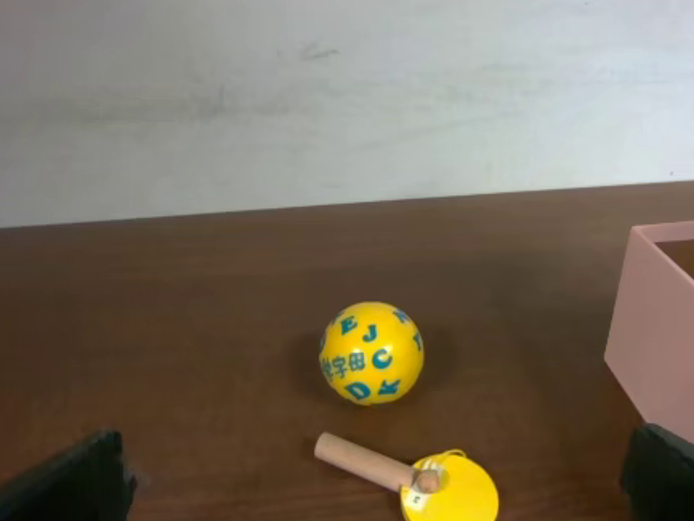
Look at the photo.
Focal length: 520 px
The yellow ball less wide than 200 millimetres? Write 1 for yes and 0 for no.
1
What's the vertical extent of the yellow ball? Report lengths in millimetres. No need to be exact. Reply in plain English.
Its top is 53 millimetres up.
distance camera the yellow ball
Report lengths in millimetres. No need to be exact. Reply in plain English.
Maybe 319 millimetres.
